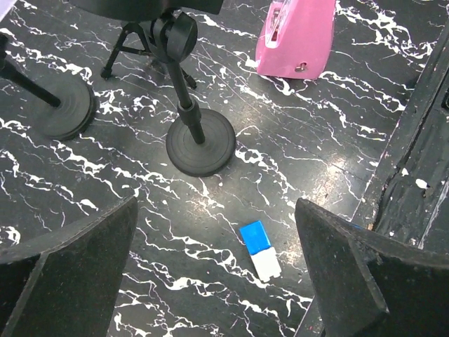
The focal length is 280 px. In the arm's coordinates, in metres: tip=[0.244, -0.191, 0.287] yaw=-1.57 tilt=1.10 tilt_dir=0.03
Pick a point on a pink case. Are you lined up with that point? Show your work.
Pink case: at (297, 54)
Going straight down, the gripper lands at: (225, 223)
Offset right in the picture ≈ 0.104 m
Offset up in the picture ≈ 0.240 m
Picture right, in the arm's axes = (cos(yaw), sin(yaw)) = (cos(-1.57), sin(-1.57)) = (0.001, -1.000)
Picture up, in the arm's axes = (-sin(yaw), cos(yaw)) = (1.000, 0.001)
Move = offset right × picture right + offset up × picture up = 0.104 × (0.001, -1.000) + 0.240 × (1.000, 0.001) = (0.240, -0.104) m
Target = tip + move = (0.244, -0.191) + (0.240, -0.104) = (0.484, -0.295) m
Length of the move = √(0.240² + (-0.104)²) = 0.262 m
Lined up (within 0.02 m)? 0.262 ≥ 0.02, so no
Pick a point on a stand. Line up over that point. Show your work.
Stand: at (64, 112)
Going straight down, the gripper lands at: (225, 223)
Offset right in the picture ≈ -0.261 m
Offset up in the picture ≈ 0.172 m
Picture right, in the arm's axes = (cos(yaw), sin(yaw)) = (cos(-1.57), sin(-1.57)) = (0.001, -1.000)
Picture up, in the arm's axes = (-sin(yaw), cos(yaw)) = (1.000, 0.001)
Move = offset right × picture right + offset up × picture up = -0.261 × (0.001, -1.000) + 0.172 × (1.000, 0.001) = (0.172, 0.261) m
Target = tip + move = (0.244, -0.191) + (0.172, 0.261) = (0.416, 0.070) m
Length of the move = √(0.172² + 0.261²) = 0.313 m
Lined up already (within 0.02 m)? 0.313 ≥ 0.02, so no
